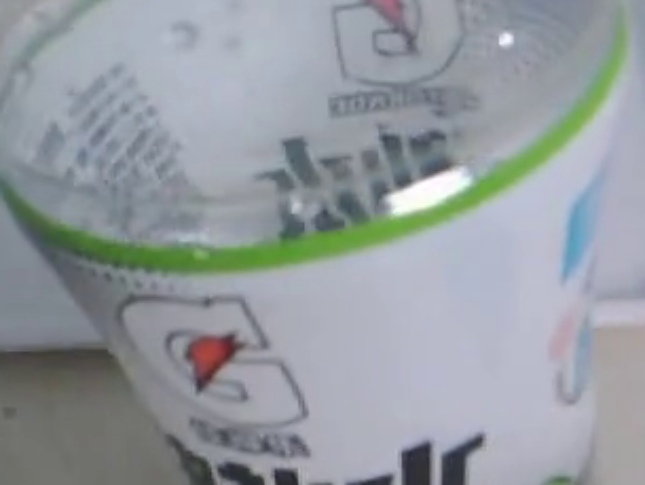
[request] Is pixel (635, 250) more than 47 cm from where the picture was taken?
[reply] Nope.
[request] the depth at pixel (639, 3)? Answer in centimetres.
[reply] Approximately 41.4 cm.
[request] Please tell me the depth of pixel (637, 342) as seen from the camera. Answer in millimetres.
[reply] Approximately 295 mm.
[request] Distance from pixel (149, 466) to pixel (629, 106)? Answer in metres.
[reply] Approximately 0.206 m.
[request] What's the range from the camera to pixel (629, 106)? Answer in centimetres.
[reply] Approximately 36.6 cm.
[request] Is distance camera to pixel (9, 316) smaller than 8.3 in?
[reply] Nope.
